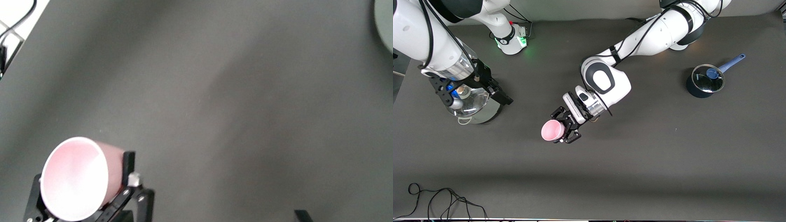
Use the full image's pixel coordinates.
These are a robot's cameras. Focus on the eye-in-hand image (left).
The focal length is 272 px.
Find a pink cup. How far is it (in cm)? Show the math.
Position in the image: (76, 179)
Edge pixels: (43, 166), (116, 193)
Apparent size = sqrt((116 - 43)**2 + (193 - 166)**2) = 78 px
Physical size ~ 7.7 cm
Distance = focal length * physical size / apparent size = 272 * 7.7 / 78 = 26.9 cm
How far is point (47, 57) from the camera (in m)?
0.59
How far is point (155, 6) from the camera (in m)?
0.55
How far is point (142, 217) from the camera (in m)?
0.30
